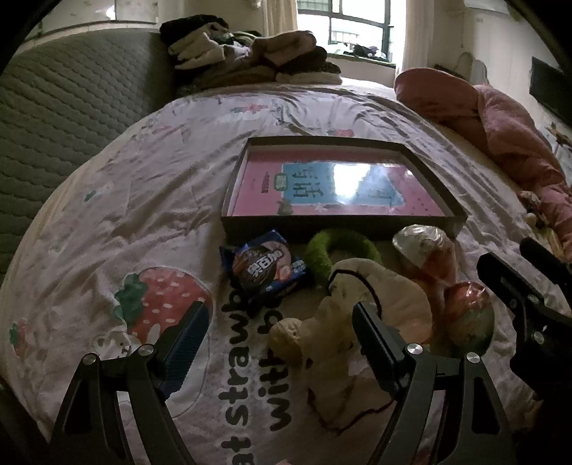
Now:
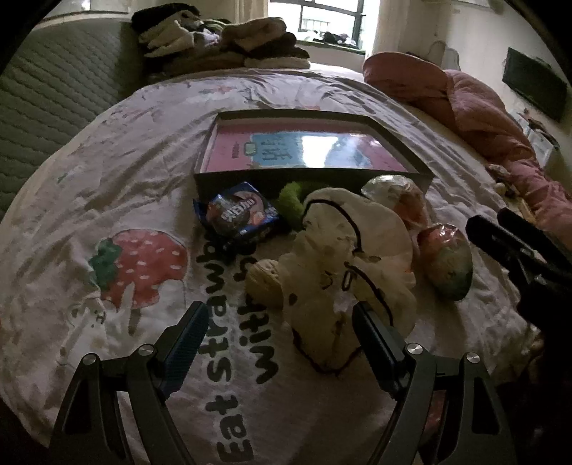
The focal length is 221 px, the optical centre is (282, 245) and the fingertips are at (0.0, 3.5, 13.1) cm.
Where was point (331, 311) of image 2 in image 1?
[345, 374]
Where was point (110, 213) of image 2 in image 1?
[137, 245]
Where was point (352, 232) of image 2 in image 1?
[374, 302]
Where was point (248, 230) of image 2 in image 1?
[274, 287]
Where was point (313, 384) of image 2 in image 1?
[319, 436]
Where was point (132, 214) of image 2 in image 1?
[159, 249]
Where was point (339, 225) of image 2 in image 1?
[364, 293]
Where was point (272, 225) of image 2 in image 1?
[298, 280]
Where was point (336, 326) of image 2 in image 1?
[346, 391]
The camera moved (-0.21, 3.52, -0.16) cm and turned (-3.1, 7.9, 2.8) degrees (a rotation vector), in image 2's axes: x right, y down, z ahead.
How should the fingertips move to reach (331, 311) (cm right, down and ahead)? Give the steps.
Match in image 1: (345, 374)
Lens distortion: too large to triangulate
Estimated depth: about 12.0 cm
Right of the camera: about 2.8 cm
Down from the camera: about 3.7 cm
From the fingertips = (right, down, depth) - fingertips = (2.8, 3.7, 12.0) - (0.0, 3.5, 13.1) = (2.8, 0.2, -1.1) cm
If I closed now, would that point be between the fingertips? maybe
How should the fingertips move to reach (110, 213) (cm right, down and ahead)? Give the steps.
Match in image 1: (137, 245)
Lens distortion: too large to triangulate
Estimated depth: about 19.7 cm
Right of the camera: about -19.9 cm
Down from the camera: about -3.7 cm
From the fingertips = (right, down, depth) - fingertips = (-19.9, -3.7, 19.7) - (0.0, 3.5, 13.1) = (-19.9, -7.2, 6.6) cm
If I closed now, would that point be between the fingertips? no
